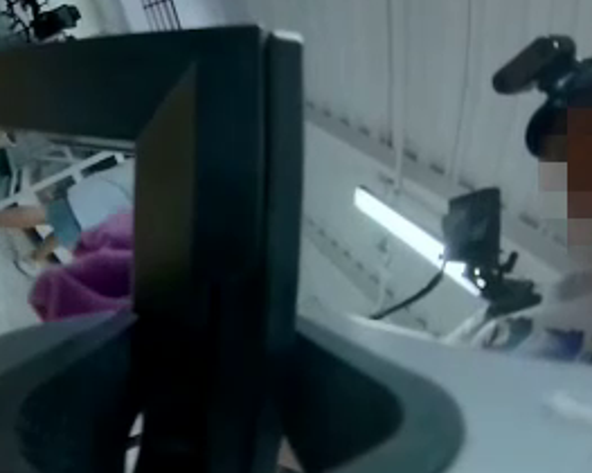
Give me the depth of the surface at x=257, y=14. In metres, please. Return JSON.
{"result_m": 2.59}

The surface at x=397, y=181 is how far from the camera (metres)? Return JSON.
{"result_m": 2.40}

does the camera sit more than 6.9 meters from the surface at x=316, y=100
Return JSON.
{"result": false}

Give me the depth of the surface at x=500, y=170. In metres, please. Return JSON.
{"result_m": 1.96}

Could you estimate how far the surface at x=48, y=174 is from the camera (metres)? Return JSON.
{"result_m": 1.93}

